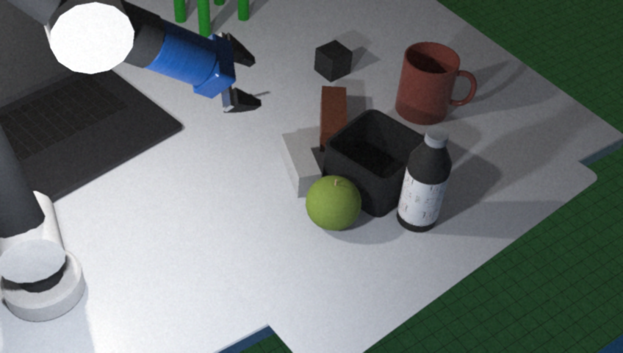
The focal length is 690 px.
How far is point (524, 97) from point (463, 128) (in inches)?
6.12

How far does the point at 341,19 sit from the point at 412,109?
1.067 ft

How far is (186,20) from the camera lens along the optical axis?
1.34 meters

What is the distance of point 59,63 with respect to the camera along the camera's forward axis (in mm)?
1171

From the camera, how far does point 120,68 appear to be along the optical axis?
122.7 centimetres

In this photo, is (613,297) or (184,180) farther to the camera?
(613,297)

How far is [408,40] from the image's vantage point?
4.412 feet

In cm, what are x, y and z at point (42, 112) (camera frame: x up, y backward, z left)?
(10.3, -111.2, 43.2)

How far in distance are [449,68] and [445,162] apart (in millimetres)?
300

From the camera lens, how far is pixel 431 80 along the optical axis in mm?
1100

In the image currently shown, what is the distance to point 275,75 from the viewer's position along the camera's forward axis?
1240 millimetres

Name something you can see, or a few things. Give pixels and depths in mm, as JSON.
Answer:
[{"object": "block", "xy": [333, 60], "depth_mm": 1202}, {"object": "bin", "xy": [376, 154], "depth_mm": 1104}]

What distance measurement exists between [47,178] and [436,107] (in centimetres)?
61.7

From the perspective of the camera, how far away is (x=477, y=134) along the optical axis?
3.802ft

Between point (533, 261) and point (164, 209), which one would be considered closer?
point (164, 209)

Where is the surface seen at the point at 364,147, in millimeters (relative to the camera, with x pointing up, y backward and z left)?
(47, -1114, -84)

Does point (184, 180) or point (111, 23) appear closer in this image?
point (111, 23)

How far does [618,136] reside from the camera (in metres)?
1.18
